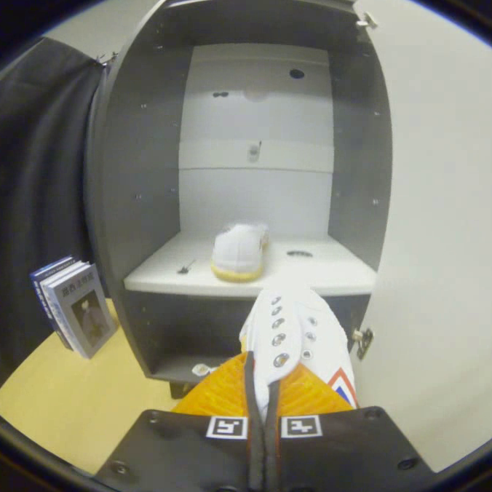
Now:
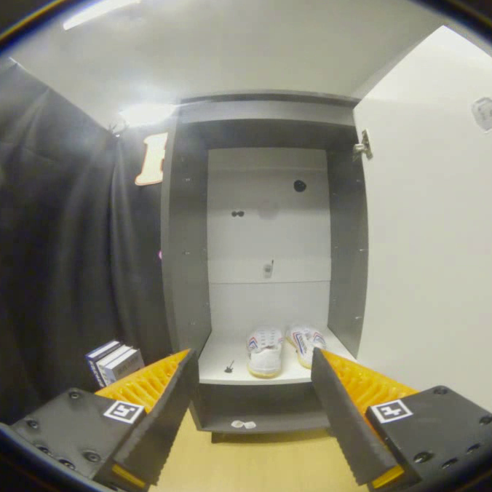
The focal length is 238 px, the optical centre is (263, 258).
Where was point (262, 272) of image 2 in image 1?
[246, 155]
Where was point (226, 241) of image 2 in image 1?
[203, 125]
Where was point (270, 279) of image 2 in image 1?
[256, 163]
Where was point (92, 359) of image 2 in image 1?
[36, 279]
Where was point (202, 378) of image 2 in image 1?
[139, 281]
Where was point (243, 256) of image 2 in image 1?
[223, 140]
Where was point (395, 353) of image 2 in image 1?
[446, 241]
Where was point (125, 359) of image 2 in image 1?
[73, 277]
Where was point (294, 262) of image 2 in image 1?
[287, 149]
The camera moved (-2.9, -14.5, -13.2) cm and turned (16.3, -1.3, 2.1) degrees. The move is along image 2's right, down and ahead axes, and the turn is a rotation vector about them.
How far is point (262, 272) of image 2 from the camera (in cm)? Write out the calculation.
Match in image 1: (246, 155)
Lens distortion: too large to triangulate
Depth ~ 65.7 cm
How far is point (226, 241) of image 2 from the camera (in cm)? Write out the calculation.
Match in image 1: (203, 125)
Lens distortion: too large to triangulate
Depth ~ 65.0 cm
